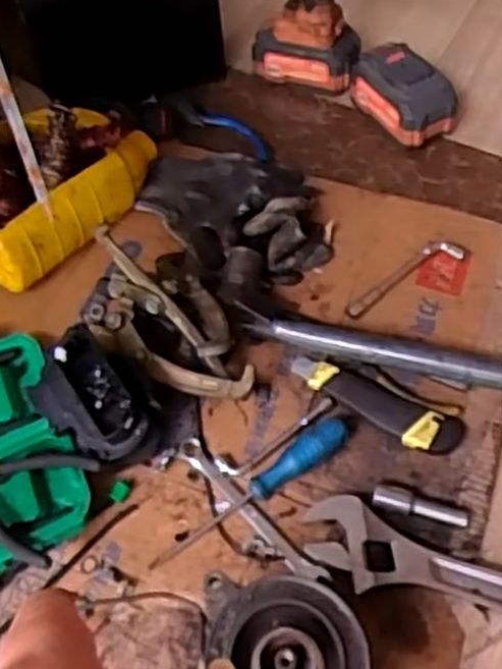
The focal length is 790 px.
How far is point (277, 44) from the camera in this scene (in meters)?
0.97

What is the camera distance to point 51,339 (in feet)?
2.68

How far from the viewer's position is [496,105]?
98.5 cm

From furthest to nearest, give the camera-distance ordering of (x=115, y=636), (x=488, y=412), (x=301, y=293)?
(x=301, y=293)
(x=488, y=412)
(x=115, y=636)

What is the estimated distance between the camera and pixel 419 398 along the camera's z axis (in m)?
0.76

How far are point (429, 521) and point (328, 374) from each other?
0.16 metres

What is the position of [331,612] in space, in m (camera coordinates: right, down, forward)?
(0.049, 0.165, 0.515)

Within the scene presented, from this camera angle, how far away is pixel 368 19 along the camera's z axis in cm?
112.1

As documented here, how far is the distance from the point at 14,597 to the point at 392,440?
1.125 ft

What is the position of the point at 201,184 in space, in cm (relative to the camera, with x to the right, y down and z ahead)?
(-5.7, -17.3, 89.7)

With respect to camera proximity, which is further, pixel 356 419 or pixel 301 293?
pixel 301 293

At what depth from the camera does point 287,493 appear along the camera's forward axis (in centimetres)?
72.4

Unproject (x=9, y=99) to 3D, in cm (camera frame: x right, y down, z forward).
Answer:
(-21.2, -20.6, 67.1)

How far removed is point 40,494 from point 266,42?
0.61 meters

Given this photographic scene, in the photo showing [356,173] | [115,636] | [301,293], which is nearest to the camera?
[115,636]

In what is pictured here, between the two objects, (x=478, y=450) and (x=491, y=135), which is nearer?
(x=478, y=450)

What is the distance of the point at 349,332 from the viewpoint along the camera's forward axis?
0.78 m

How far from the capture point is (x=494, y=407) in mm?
744

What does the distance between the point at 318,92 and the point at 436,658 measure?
0.66 metres

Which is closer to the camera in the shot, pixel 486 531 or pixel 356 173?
pixel 486 531

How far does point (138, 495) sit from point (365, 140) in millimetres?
512

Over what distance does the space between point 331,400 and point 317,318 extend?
0.327ft

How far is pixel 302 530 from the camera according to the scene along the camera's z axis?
2.282 ft
